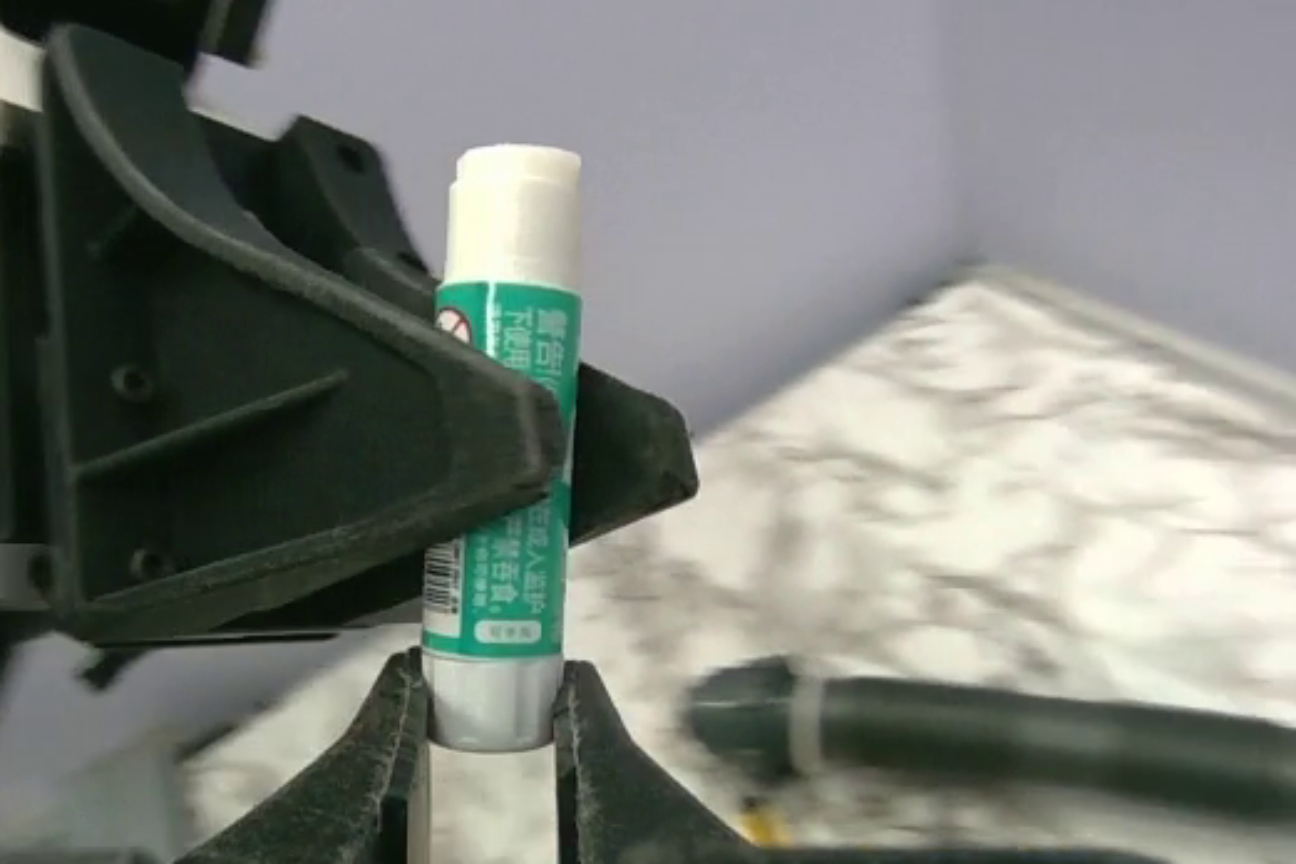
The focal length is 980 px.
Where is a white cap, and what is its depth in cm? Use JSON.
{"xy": [517, 194], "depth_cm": 11.9}
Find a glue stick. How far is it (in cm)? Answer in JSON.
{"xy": [510, 276], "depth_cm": 11.9}
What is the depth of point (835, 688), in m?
0.486
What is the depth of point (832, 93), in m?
0.699
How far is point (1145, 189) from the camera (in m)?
0.587
